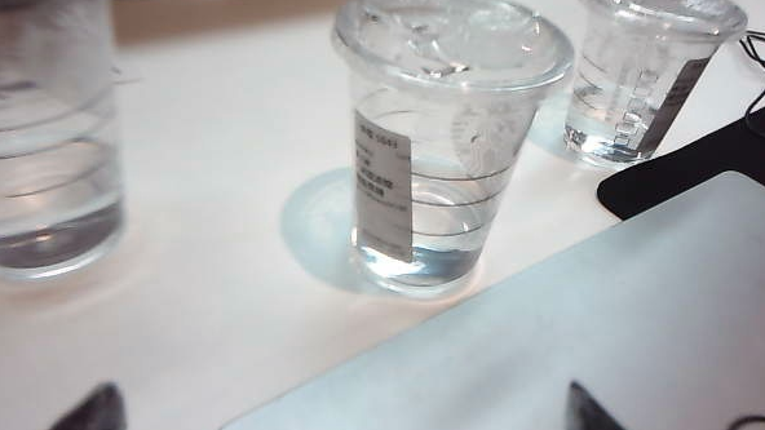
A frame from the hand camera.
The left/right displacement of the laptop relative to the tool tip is 8.7 cm right.
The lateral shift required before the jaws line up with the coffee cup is 2.6 cm right.
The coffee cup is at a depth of 21.6 cm.
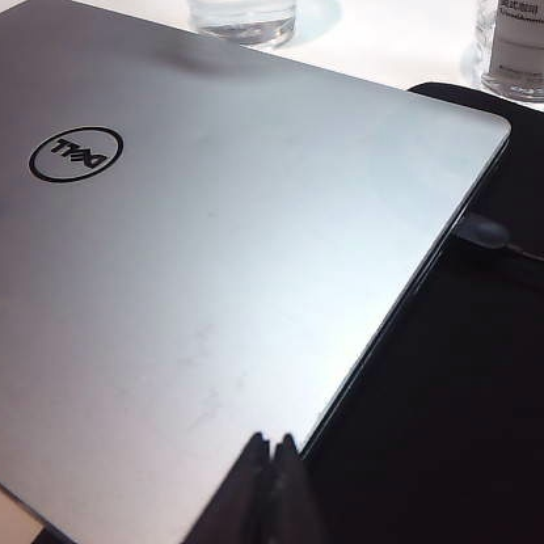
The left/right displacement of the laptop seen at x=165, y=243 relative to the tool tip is 5.5 cm left.
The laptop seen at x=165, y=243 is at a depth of 22.1 cm.
